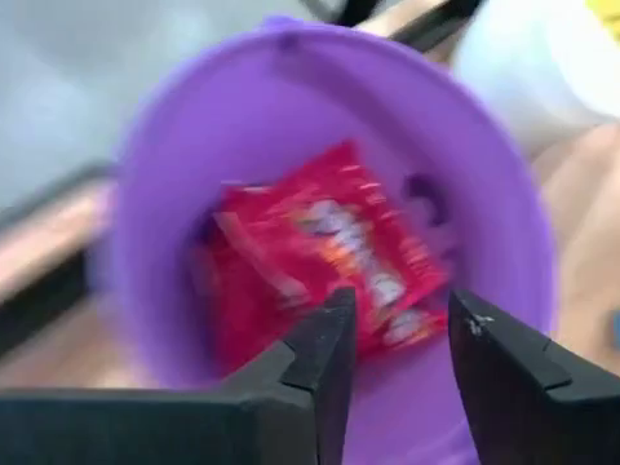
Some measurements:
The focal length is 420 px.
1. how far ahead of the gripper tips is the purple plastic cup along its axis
7.2 cm
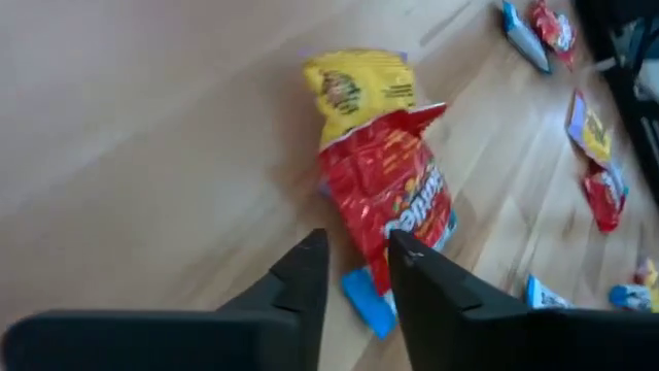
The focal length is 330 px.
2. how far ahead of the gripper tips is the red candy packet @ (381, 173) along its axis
4.4 cm
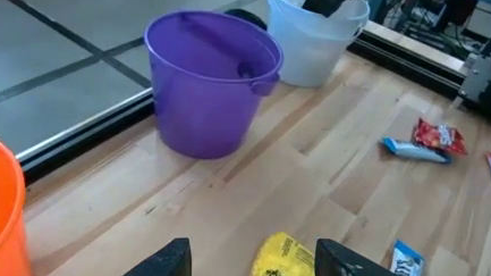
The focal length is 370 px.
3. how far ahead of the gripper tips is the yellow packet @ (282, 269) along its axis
18.5 cm
